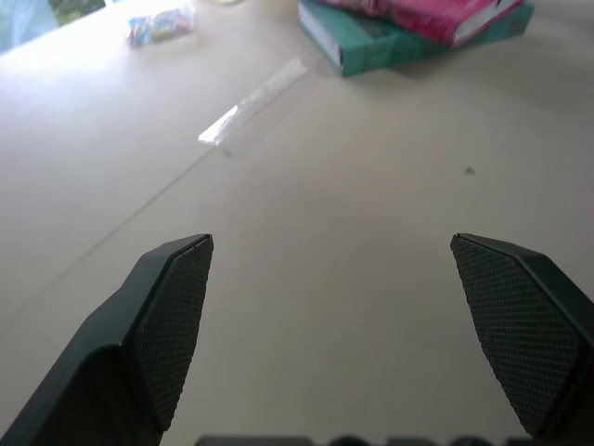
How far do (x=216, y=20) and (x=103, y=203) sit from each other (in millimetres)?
312

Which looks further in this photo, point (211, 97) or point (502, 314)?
point (211, 97)

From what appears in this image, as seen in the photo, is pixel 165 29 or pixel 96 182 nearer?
pixel 96 182

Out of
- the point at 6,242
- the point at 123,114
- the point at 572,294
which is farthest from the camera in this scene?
the point at 123,114

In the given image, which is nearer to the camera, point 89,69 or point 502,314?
point 502,314

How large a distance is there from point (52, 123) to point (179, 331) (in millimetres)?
374

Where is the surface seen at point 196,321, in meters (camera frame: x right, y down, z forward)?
(-0.024, 0.023, 0.087)

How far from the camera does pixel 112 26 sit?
473 mm

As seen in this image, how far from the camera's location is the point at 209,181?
0.960 feet

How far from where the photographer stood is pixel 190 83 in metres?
0.381

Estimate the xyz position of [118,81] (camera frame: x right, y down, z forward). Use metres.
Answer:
(-0.195, -0.158, 0.395)

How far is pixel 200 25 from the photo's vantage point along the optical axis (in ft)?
1.520

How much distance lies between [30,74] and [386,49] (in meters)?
0.404

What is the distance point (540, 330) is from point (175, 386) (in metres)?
0.071

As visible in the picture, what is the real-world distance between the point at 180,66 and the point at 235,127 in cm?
13.7

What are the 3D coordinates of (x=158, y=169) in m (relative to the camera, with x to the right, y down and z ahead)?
(-0.115, -0.047, 0.304)

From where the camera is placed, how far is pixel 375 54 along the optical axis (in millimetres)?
368

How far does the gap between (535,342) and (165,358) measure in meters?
0.070

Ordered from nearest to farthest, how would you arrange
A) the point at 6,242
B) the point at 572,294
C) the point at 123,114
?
the point at 572,294, the point at 6,242, the point at 123,114

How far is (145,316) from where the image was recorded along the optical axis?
6.2cm

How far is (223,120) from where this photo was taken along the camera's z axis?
33.9cm

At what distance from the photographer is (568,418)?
0.062 metres

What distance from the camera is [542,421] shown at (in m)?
0.066
